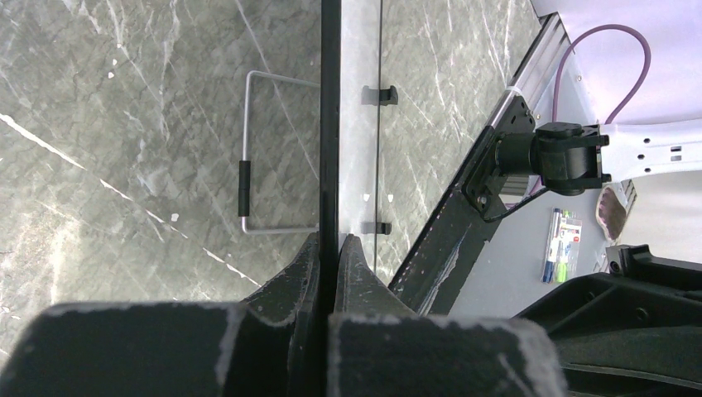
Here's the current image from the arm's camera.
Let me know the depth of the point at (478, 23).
Roughly 511 millimetres.
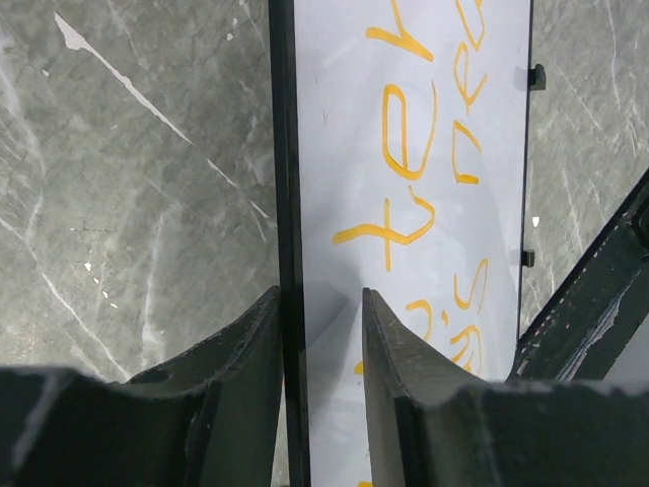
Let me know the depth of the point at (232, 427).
Roughly 73 millimetres.
